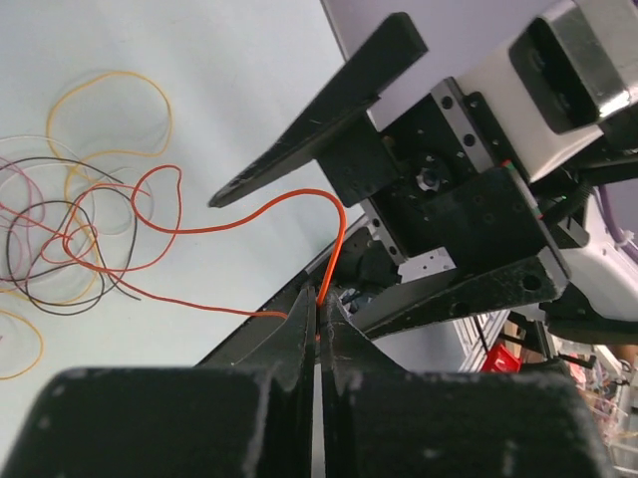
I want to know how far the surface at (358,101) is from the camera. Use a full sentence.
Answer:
The z-distance from the camera to the surface at (358,101) is 17.8 cm.
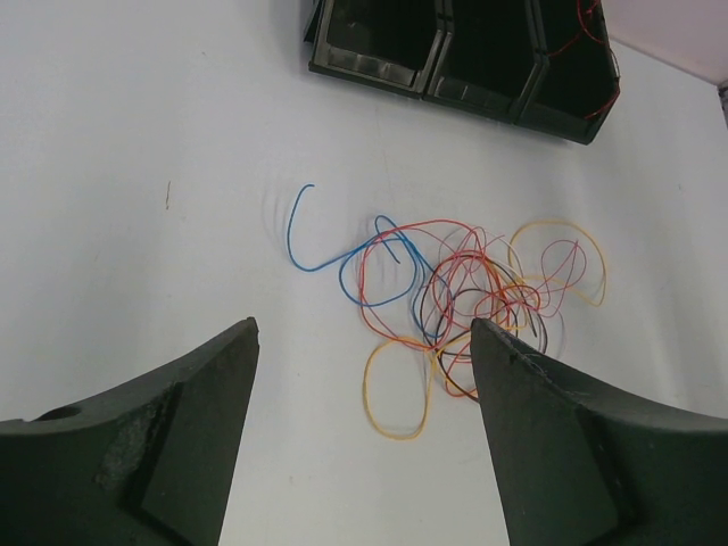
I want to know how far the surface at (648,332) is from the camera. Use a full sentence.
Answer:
The z-distance from the camera to the surface at (648,332) is 54.5 cm.
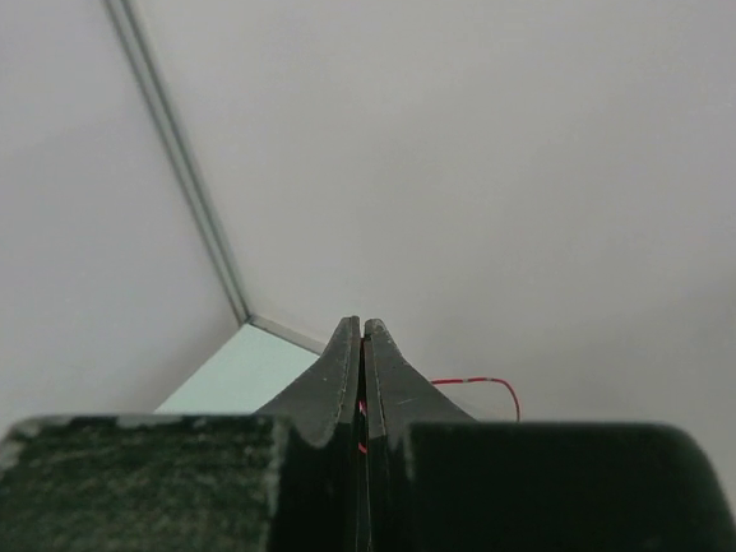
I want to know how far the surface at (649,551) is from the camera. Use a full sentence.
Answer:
The z-distance from the camera to the surface at (649,551) is 2.9 cm.
